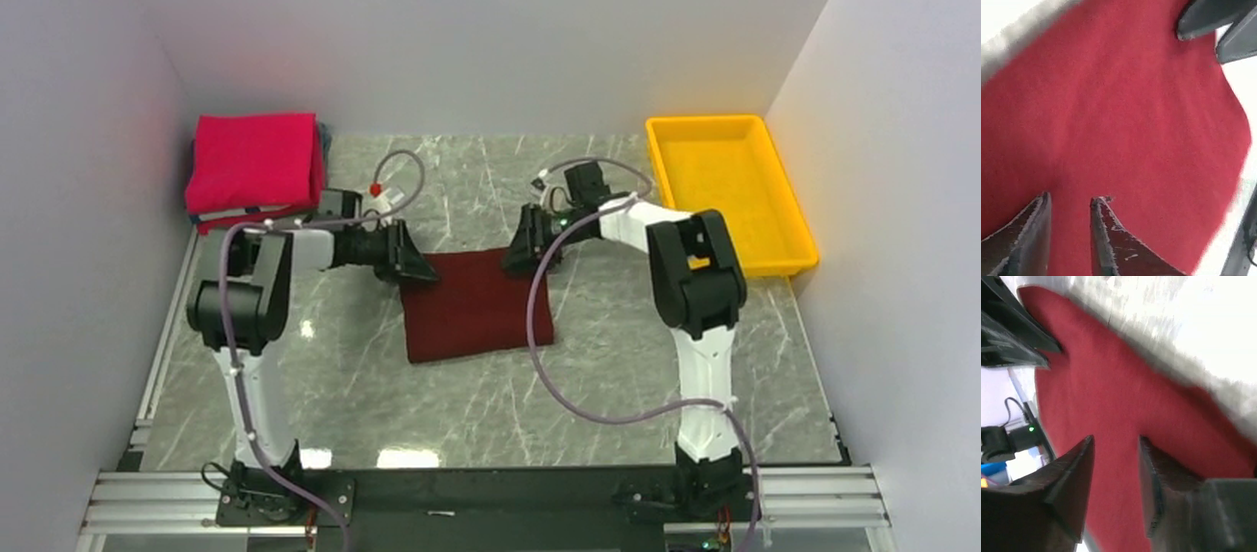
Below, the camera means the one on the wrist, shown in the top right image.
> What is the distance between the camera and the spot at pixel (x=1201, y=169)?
0.256m.
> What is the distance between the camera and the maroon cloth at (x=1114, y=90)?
0.179m.
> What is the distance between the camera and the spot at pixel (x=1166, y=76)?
0.218m.
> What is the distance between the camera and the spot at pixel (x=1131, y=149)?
0.190m.
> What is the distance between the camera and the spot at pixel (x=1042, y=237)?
0.133m.
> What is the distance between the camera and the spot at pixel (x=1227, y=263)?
0.502m.
